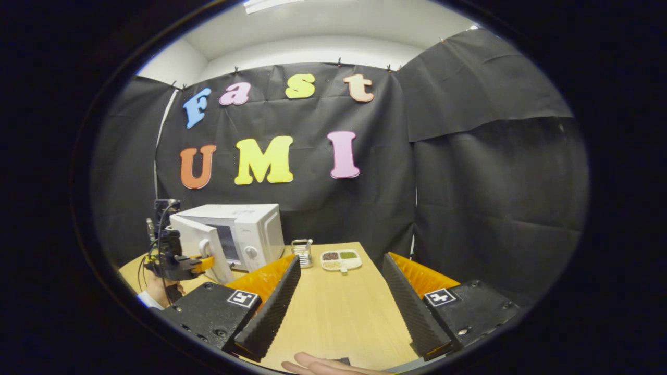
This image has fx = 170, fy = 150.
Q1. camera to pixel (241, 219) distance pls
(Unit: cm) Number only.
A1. 47.0

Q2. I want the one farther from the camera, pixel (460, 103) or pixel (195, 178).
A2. pixel (195, 178)

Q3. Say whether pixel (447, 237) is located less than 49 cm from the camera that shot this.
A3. No

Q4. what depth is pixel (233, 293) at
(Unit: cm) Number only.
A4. 6.4

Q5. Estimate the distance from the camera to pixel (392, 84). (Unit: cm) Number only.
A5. 93.8

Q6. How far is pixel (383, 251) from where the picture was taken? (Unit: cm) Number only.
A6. 98.3

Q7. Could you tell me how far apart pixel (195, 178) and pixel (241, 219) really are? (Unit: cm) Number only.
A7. 67.9

